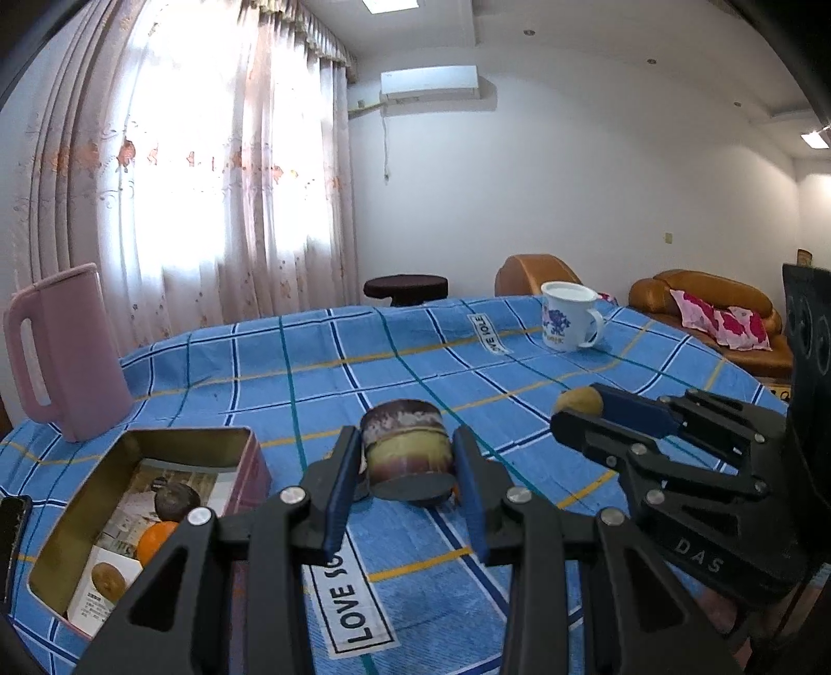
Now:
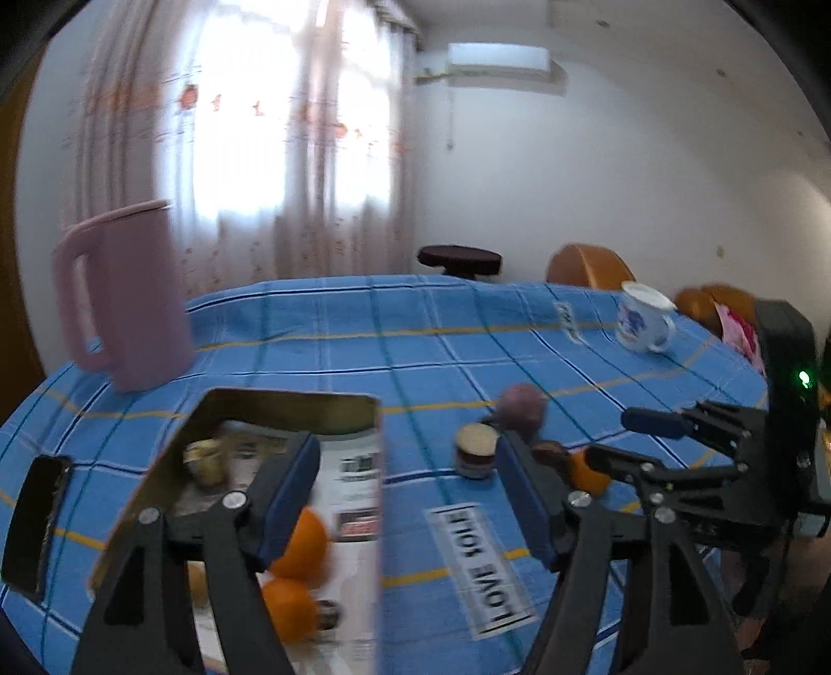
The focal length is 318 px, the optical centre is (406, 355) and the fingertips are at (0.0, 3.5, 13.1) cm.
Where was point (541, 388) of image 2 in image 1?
[442, 404]
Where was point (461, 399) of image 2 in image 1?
[352, 424]
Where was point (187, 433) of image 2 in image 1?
[102, 471]
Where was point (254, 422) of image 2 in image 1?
[164, 459]
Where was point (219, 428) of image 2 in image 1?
[139, 466]
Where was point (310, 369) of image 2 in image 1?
[222, 410]
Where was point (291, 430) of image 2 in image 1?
[192, 464]
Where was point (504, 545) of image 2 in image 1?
[367, 567]
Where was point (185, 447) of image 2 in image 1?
[102, 483]
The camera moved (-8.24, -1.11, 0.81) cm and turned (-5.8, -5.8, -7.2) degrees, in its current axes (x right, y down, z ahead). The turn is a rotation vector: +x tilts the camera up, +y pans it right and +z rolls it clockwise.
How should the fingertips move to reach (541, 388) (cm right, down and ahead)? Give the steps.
Match in image 1: (442, 404)
Lens distortion: too large to triangulate
Estimated depth ≈ 33.3 cm
Right of the camera ≈ 15.1 cm
Down from the camera ≈ 3.8 cm
From the fingertips = (right, down, depth) - fingertips = (15.1, 3.8, 33.3) - (0.0, 3.5, 13.1) = (15.1, 0.3, 20.2) cm
Between the fingers? no
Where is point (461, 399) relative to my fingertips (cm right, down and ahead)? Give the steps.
Match in image 1: (352, 424)
Lens distortion: small
Without the rotation = (352, 424) rotated by (5.8, 5.8, 7.2) degrees = (379, 385)
Shift in x = 379 - 461 = -82 px
Pixels from centre = 379 - 406 = -27 px
Depth = (focal length · move right - pixels from centre · move ahead) / shift = (318 · (-8.24) - (-27) · 0.81) / (-82) = (-2620.32 - (-21.87)) / (-82) = -2598.45 / (-82) = 31.7 cm
Right of the camera = (x - centre x) · depth / focal length = (461 - 406) · 31.7 / 318 = 5.5 cm
Down from the camera = (y - centre y) · depth / focal length = (399 - 355) · 31.7 / 318 = 4.4 cm
From the fingertips = (right, down, depth) - fingertips = (5.5, 4.4, 31.7) - (0.0, 3.5, 13.1) = (5.5, 0.9, 18.6) cm
Between the fingers? no
